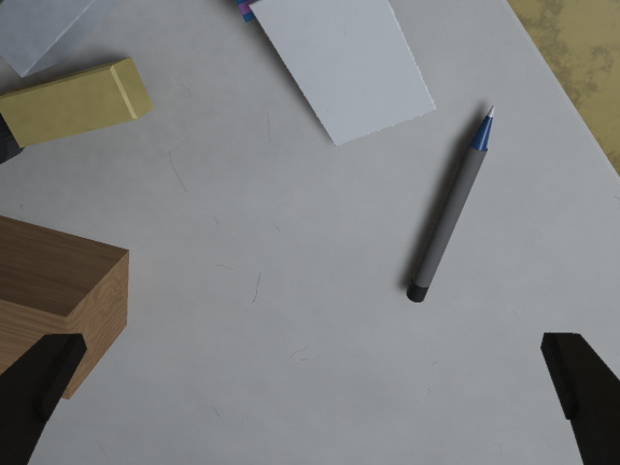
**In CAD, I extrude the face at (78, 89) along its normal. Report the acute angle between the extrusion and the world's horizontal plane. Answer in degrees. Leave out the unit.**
90

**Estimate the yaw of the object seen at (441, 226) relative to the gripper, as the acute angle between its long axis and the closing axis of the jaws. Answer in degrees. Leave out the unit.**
74

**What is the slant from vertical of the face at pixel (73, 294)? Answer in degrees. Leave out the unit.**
0

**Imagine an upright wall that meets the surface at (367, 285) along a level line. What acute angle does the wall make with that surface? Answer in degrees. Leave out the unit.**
90

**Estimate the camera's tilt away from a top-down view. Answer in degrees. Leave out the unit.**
34

